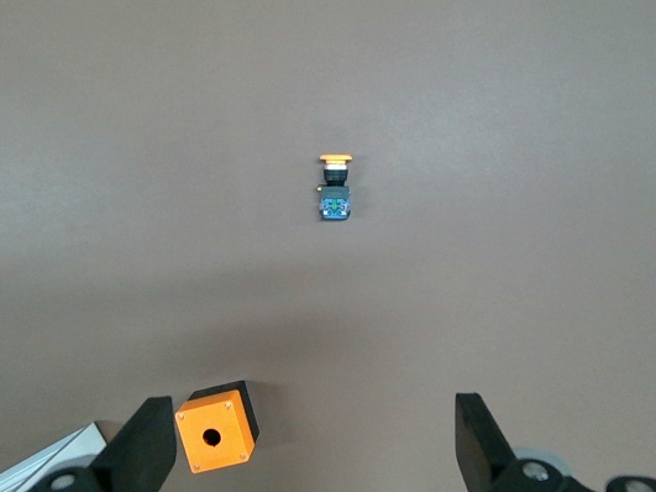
Question: Let me know the depth of the orange cube. I need it in cm. Digits only. Not visible? Then just say "none".
Answer: 57.3

Question: Find a yellow-capped button. Give the pixel, then the depth in cm. Not visible? Then just say "none".
Answer: (x=336, y=190), 56.7 cm

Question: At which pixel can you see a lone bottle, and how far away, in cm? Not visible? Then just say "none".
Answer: none

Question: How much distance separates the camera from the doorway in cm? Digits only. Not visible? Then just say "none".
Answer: none

